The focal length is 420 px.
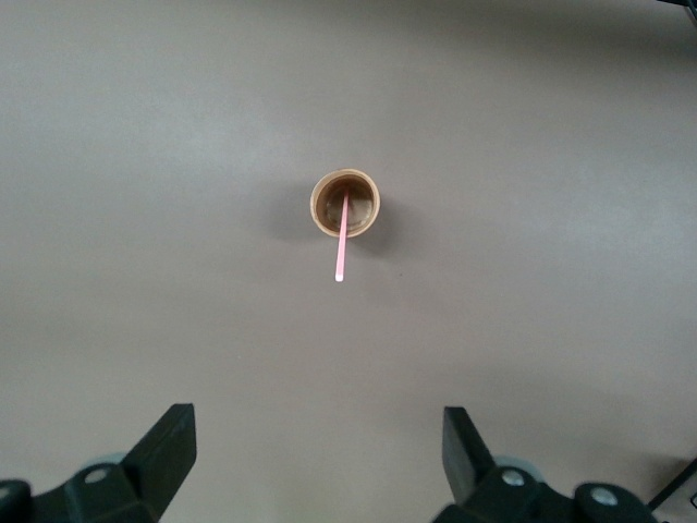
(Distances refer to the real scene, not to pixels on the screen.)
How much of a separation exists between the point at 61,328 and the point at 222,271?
10.81 inches

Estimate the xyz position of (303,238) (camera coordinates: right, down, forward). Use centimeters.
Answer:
(-7.1, -3.7, 63.0)

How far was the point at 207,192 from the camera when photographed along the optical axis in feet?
2.062

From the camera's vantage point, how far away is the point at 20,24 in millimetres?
618

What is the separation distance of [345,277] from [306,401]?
0.203 meters

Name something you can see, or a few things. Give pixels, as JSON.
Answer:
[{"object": "chopstick", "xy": [341, 245]}]

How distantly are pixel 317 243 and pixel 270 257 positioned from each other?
7.4 cm

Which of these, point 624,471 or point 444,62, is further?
point 624,471

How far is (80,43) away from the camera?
617 millimetres

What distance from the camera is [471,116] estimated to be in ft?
1.992

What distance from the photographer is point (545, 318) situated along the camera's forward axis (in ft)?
2.058

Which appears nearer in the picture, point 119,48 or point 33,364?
point 119,48

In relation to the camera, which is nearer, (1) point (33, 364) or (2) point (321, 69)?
(2) point (321, 69)

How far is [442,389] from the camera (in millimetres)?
641

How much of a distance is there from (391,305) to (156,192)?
1.287 feet

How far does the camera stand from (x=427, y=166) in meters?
0.615

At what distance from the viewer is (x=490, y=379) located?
638 millimetres

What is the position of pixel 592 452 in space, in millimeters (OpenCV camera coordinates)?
(372, 291, 641)
